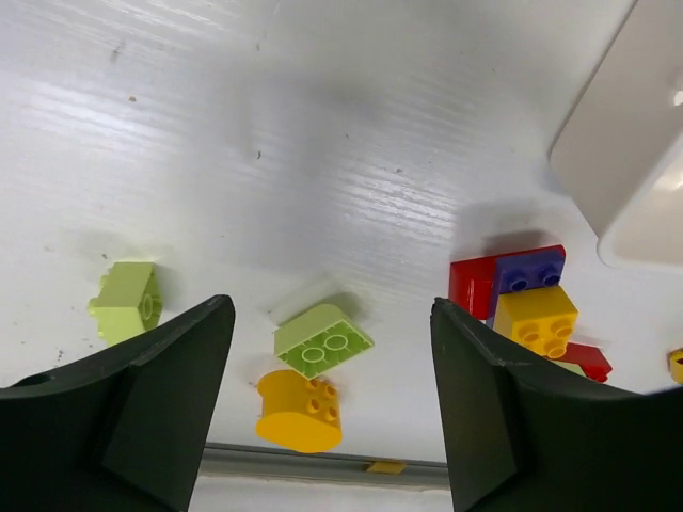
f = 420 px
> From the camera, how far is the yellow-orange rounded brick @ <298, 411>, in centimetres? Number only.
25.9
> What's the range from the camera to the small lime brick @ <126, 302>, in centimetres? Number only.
19.1
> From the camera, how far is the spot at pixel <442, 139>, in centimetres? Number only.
18.3
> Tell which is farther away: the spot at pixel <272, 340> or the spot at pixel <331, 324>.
spot at pixel <272, 340>
